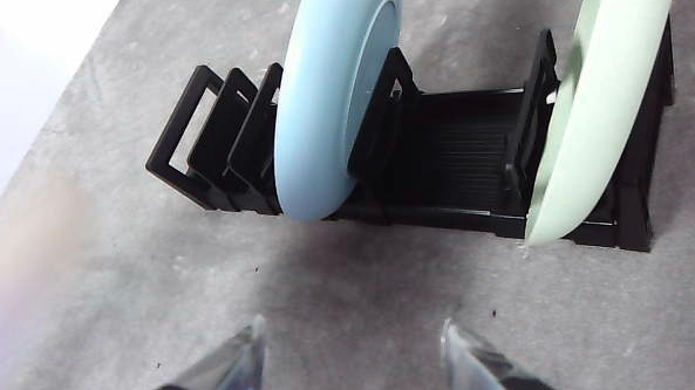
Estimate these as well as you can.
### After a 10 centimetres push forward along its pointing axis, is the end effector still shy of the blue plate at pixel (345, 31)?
yes

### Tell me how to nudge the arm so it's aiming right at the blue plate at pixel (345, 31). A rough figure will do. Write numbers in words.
left by one centimetre, up by seven centimetres

